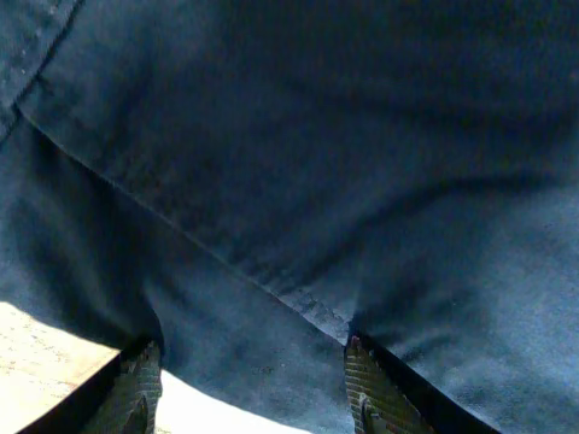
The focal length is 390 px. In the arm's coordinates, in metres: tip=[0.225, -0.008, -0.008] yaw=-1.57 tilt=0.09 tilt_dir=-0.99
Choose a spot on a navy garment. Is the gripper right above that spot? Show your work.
Navy garment: at (239, 179)
Where the gripper would land: (249, 350)
Offset right in the image ≈ -0.002 m
Offset up in the image ≈ 0.044 m
Image right, in the arm's axes = (cos(yaw), sin(yaw)) = (cos(-1.57), sin(-1.57)) = (0.001, -1.000)
Image up, in the arm's axes = (-sin(yaw), cos(yaw)) = (1.000, 0.001)
Move = offset right × image right + offset up × image up = -0.002 × (0.001, -1.000) + 0.044 × (1.000, 0.001) = (0.044, 0.002) m
Goal = tip + move = (0.225, -0.008) + (0.044, 0.002) = (0.269, -0.006) m
Distance to move = √(0.044² + 0.002²) = 0.044 m
Lined up (within 0.02 m)? 0.044 ≥ 0.02, so no
